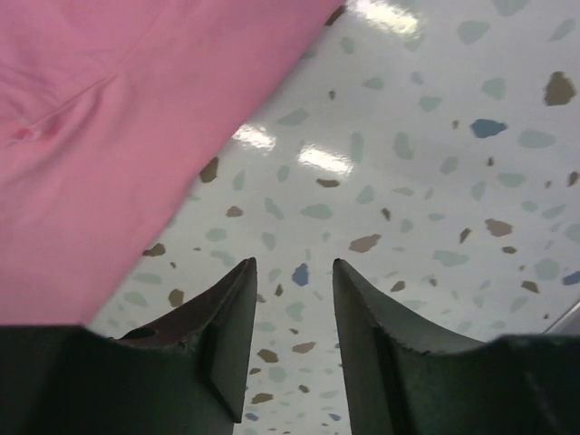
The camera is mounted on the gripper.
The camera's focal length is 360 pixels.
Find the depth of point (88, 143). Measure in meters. Approximately 0.22 meters.
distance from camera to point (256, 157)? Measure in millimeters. It's 217 millimeters away.
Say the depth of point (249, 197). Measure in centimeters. The camera is 23 centimeters from point (249, 197).
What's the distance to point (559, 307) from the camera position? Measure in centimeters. Close to 28 centimeters.
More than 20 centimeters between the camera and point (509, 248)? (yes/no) yes
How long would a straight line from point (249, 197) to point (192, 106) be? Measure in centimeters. 6 centimeters
